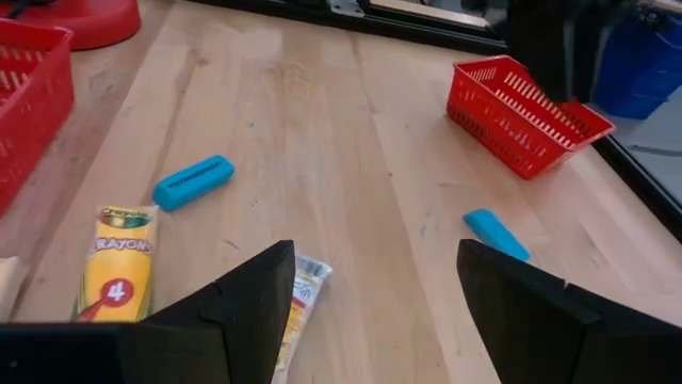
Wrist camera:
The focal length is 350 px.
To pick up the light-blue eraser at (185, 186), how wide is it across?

23 millimetres.

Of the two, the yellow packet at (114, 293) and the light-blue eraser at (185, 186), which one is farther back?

The light-blue eraser.

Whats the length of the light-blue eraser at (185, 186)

58 millimetres.

